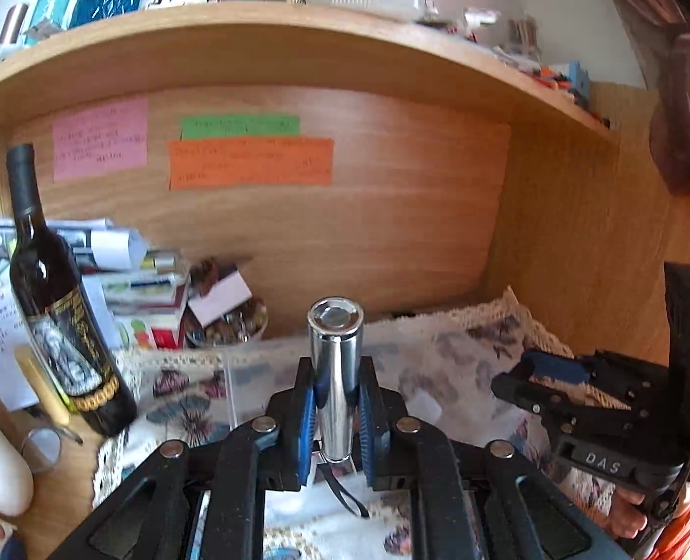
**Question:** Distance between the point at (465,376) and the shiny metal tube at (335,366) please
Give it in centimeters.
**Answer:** It's about 32.2 centimeters.

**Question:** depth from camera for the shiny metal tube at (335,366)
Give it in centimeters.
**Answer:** I'd estimate 9.5 centimeters.

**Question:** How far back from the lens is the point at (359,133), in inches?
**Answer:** Its depth is about 14.3 inches.

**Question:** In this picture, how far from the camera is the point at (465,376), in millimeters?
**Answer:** About 357 millimeters from the camera.

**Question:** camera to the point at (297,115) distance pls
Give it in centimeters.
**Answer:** The point at (297,115) sits about 32.6 centimeters away.

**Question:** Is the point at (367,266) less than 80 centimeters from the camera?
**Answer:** Yes

